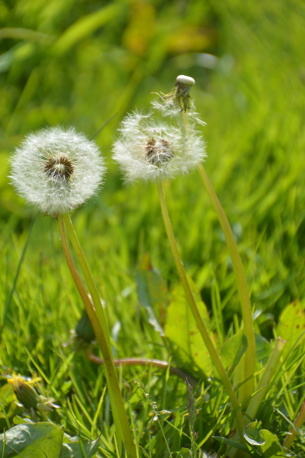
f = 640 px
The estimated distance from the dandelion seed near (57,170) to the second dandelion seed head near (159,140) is 5.4cm.
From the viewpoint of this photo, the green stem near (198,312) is 31.3cm away.
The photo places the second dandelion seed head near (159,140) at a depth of 31.2cm.
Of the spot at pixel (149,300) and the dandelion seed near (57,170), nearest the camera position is the dandelion seed near (57,170).
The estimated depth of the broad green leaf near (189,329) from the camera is 35.8cm.
